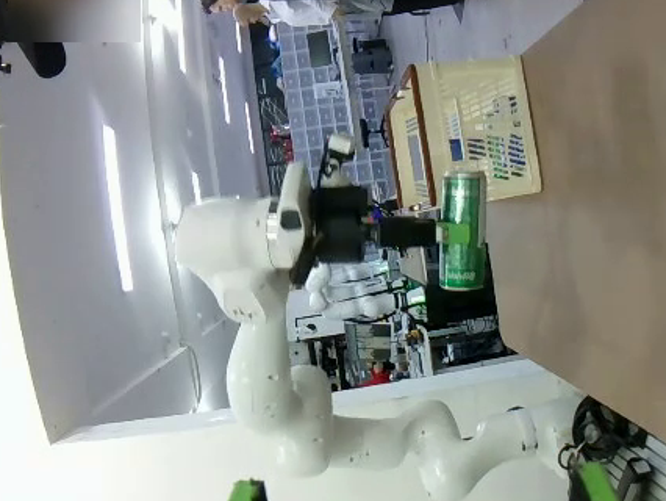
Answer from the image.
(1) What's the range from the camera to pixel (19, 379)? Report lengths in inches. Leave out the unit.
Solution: 83.3
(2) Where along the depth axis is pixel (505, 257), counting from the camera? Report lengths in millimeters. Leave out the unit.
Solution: 1204
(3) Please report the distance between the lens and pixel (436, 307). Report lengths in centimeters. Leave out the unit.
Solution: 336.7
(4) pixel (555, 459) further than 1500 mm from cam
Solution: No
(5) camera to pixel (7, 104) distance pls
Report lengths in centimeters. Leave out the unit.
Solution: 228.8
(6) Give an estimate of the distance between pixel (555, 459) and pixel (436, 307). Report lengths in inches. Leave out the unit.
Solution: 92.3
